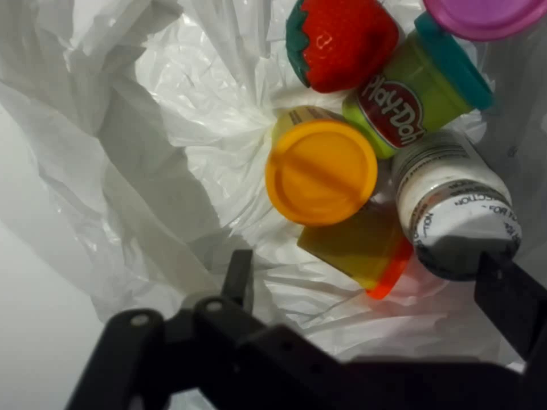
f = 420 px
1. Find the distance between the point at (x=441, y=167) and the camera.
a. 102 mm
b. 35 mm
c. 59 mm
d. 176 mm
d
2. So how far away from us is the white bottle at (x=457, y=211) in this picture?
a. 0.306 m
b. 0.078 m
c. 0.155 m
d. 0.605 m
c
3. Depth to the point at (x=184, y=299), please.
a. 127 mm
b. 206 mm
b
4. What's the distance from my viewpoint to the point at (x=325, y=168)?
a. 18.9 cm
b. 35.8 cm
a
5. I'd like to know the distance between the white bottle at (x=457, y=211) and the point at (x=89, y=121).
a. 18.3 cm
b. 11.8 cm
a
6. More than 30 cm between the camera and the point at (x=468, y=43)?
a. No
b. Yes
a
